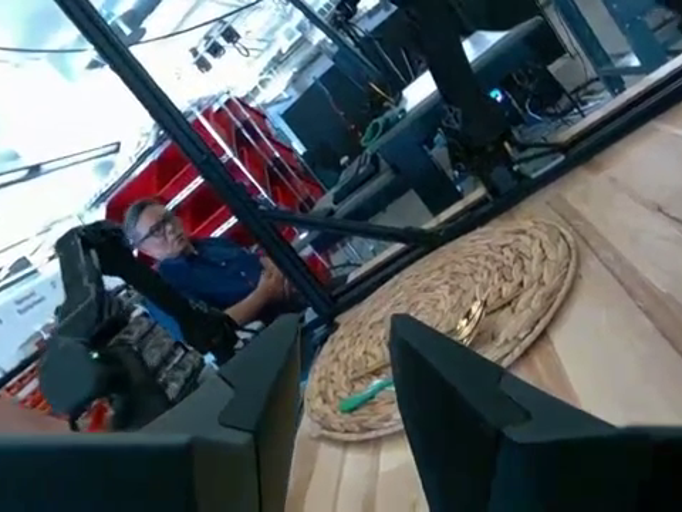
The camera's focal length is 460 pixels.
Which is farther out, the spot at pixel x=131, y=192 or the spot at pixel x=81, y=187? The spot at pixel x=81, y=187.
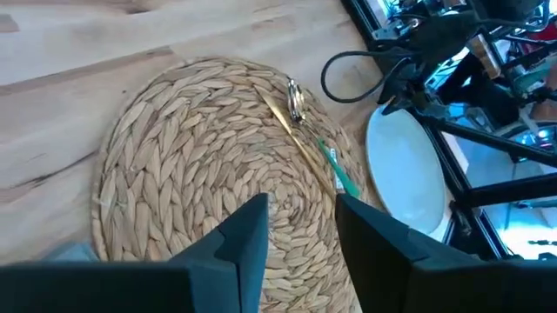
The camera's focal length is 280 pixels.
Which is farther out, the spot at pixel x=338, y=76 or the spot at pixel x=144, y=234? The spot at pixel x=338, y=76.
